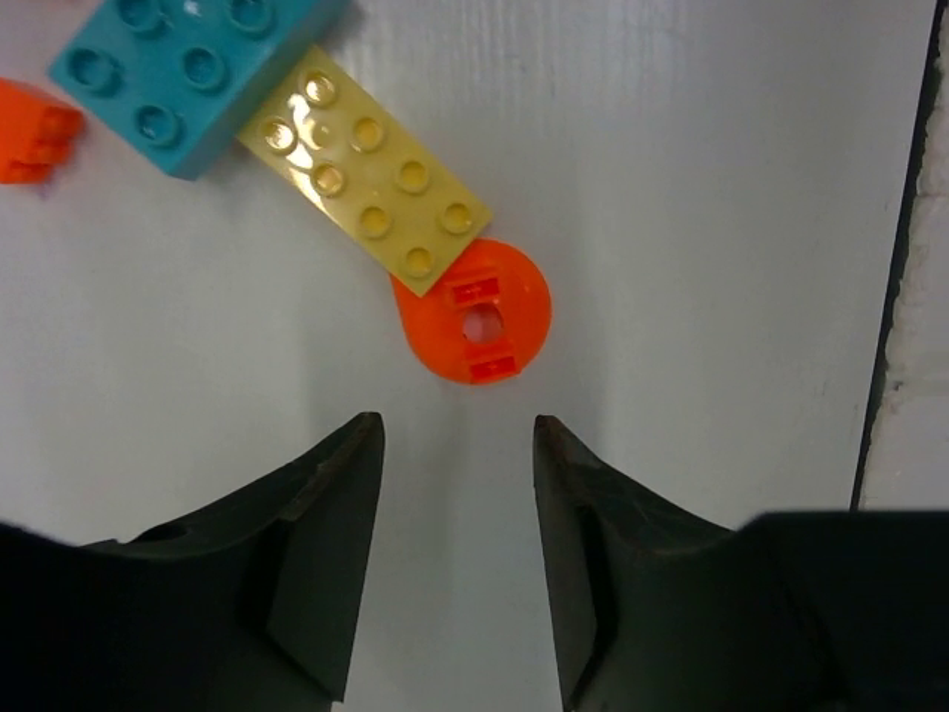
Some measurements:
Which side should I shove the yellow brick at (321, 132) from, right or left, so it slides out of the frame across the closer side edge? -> right
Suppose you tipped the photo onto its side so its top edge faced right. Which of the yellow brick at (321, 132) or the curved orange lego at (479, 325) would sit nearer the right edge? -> the yellow brick
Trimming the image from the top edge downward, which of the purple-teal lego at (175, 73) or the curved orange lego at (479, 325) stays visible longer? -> the curved orange lego
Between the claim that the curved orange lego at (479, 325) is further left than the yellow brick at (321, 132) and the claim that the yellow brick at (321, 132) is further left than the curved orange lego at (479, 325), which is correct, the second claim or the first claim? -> the second claim
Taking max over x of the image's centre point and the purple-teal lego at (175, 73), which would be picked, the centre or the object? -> the centre
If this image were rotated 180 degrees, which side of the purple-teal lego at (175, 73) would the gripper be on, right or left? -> left
